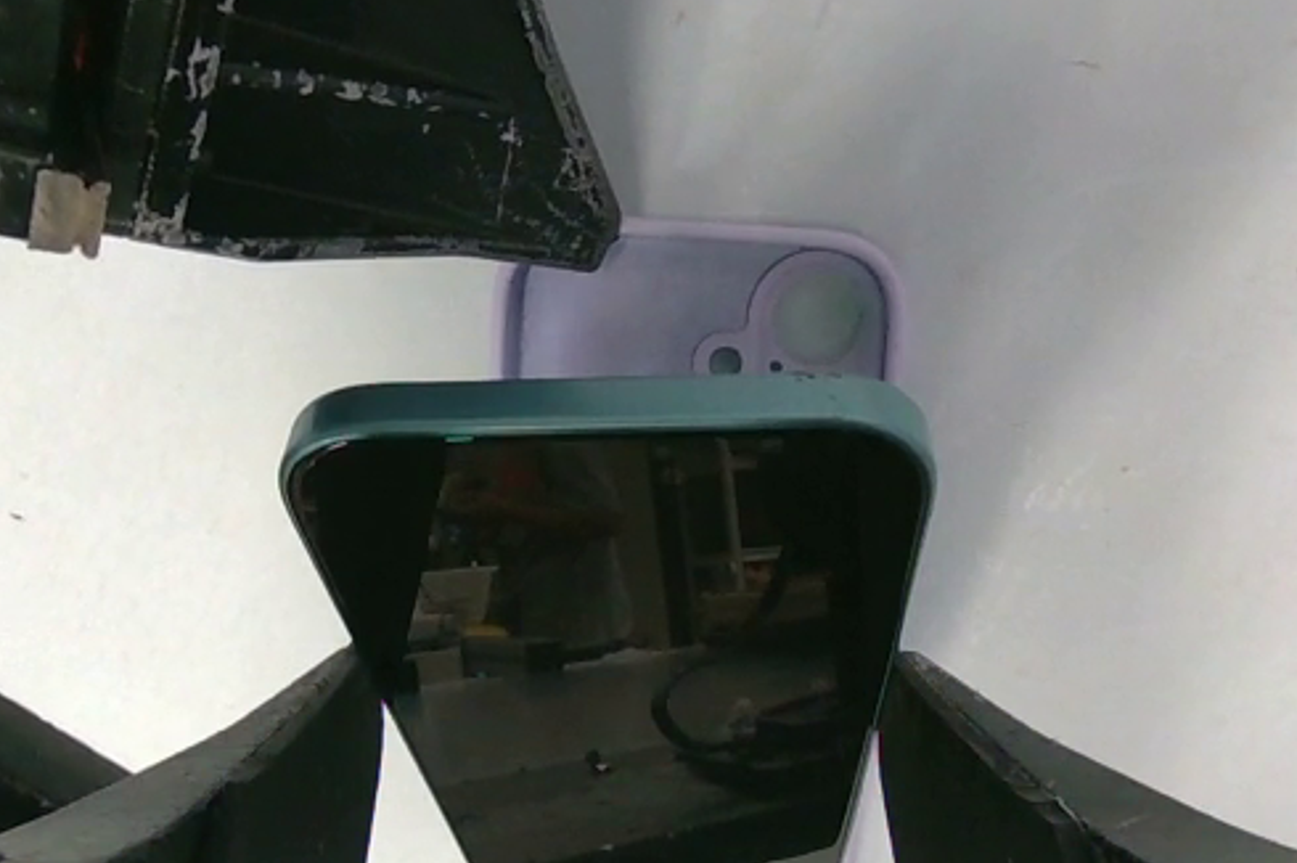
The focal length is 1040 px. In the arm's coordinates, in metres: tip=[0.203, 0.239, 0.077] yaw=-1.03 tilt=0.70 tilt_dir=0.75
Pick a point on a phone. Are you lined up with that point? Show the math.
Phone: pixel (686, 297)
Where the gripper would land, going straight down: (633, 674)
Offset right in the picture ≈ 0.000 m
Offset up in the picture ≈ 0.054 m
Picture right, in the arm's axes = (cos(yaw), sin(yaw)) = (cos(-1.03), sin(-1.03)) = (0.515, -0.857)
Picture up, in the arm's axes = (-sin(yaw), cos(yaw)) = (0.857, 0.515)
Move = offset right × picture right + offset up × picture up = 0.000 × (0.515, -0.857) + 0.054 × (0.857, 0.515) = (0.046, 0.028) m
Target = tip + move = (0.203, 0.239) + (0.046, 0.028) = (0.249, 0.267) m
Distance to move = √(0.046² + 0.028²) = 0.054 m
Lined up (within 0.02 m)? 0.054 ≥ 0.02, so no
